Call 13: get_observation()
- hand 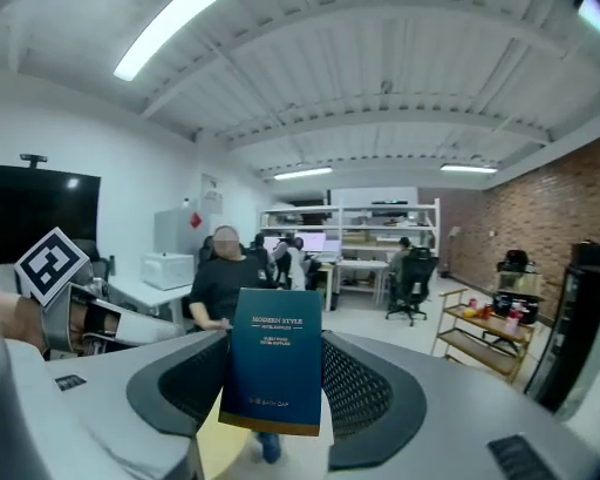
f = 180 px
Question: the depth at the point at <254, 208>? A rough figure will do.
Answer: Around 498 centimetres.

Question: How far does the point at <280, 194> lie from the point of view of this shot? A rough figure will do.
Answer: Around 600 centimetres.

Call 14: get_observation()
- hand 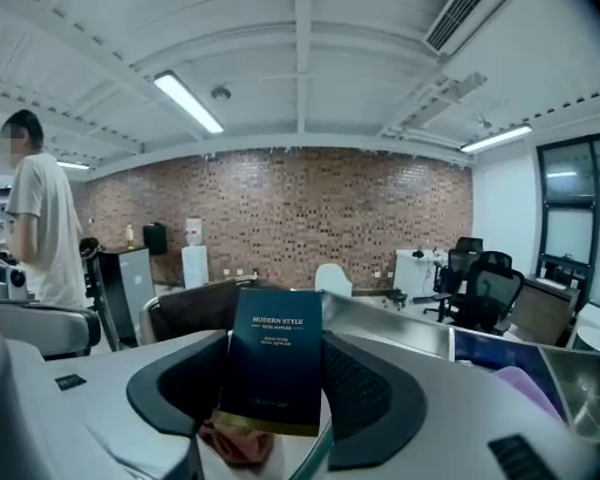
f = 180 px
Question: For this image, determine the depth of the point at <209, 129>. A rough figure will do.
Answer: Around 237 centimetres.

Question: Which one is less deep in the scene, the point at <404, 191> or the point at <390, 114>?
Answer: The point at <390, 114>.

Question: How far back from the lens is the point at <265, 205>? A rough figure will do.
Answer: Around 342 centimetres.

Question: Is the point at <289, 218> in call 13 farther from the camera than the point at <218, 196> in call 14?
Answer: Yes.

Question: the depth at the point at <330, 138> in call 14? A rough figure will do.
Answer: Around 327 centimetres.

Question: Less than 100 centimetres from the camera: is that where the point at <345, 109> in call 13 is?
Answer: No.

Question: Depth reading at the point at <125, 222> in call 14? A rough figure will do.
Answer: Around 332 centimetres.

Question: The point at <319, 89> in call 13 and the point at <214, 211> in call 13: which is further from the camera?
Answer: The point at <214, 211> in call 13.

